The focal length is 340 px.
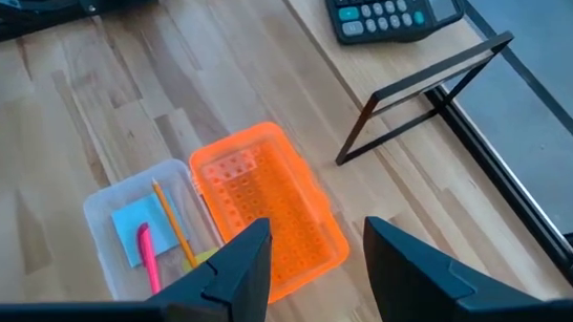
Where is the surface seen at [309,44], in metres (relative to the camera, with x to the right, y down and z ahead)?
(0.039, -0.198, 0.589)

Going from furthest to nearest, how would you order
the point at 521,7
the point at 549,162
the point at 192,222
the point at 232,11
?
the point at 521,7, the point at 549,162, the point at 232,11, the point at 192,222

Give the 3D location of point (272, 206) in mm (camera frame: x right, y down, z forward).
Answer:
(-19, 62, 467)

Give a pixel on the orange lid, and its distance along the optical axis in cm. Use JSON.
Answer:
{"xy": [271, 206], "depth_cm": 46.6}

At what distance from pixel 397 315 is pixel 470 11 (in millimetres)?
2260

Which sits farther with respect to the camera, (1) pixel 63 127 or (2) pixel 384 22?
(1) pixel 63 127

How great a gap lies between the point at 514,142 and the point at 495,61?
47.3 cm

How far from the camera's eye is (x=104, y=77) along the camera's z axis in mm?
525

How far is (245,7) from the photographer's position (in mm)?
608

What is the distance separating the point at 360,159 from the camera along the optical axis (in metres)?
0.514

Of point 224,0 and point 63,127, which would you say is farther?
point 224,0

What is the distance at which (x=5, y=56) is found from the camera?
0.523 m

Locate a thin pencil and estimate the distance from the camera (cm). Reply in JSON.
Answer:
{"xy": [175, 224], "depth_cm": 43.0}

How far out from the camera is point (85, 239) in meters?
0.424

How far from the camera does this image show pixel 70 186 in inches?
17.74

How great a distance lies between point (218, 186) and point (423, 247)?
40.8 centimetres

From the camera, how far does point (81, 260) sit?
41.4cm

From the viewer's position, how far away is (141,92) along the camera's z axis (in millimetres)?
520

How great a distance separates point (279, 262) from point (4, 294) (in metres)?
0.326
